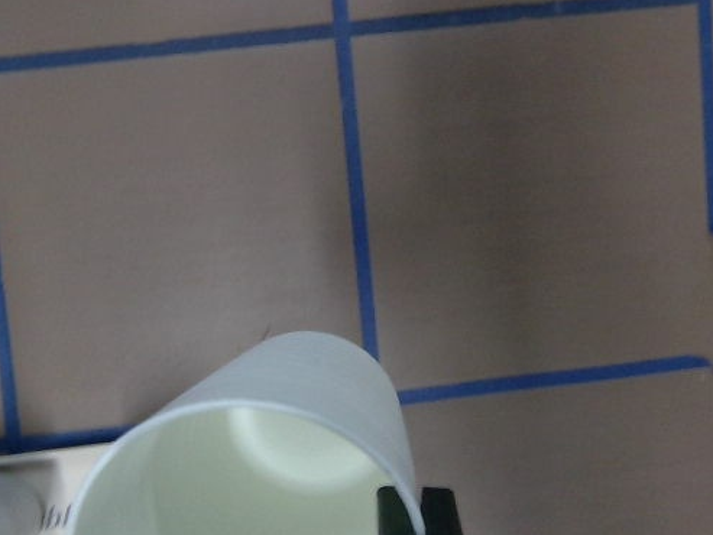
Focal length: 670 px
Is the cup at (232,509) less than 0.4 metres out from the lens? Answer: yes
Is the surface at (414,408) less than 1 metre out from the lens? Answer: yes
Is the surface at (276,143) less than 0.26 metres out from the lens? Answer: no
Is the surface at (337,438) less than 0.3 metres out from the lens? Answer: yes
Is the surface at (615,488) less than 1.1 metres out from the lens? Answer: yes
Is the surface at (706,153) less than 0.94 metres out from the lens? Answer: yes
